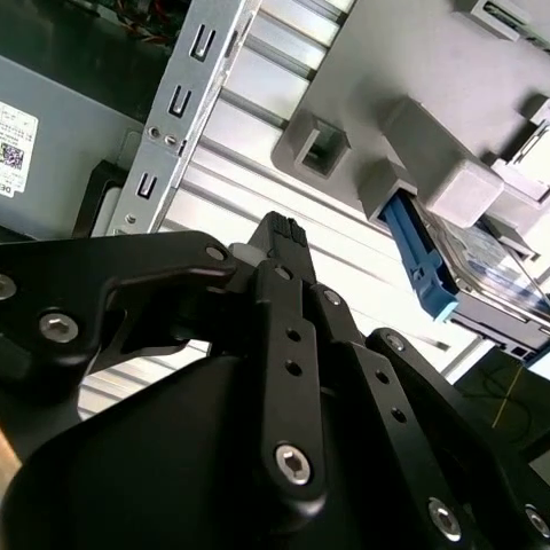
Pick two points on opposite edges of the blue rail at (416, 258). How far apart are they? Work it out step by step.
Actual size ≈ 2.2 cm
Edges: (404, 264), (437, 250)
Size in the image = √((437 − 404)² + (264 − 250)²) = 36 px
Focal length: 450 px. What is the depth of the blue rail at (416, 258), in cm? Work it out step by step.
Distance = focal length × actual size / size in the image = 450 × 2.2 / 36 = 27.5 cm
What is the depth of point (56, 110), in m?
0.187
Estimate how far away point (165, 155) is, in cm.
18.0
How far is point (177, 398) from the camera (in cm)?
7.6
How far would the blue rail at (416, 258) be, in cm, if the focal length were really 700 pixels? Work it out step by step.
Distance = focal length × actual size / size in the image = 700 × 2.2 / 36 = 42.8 cm
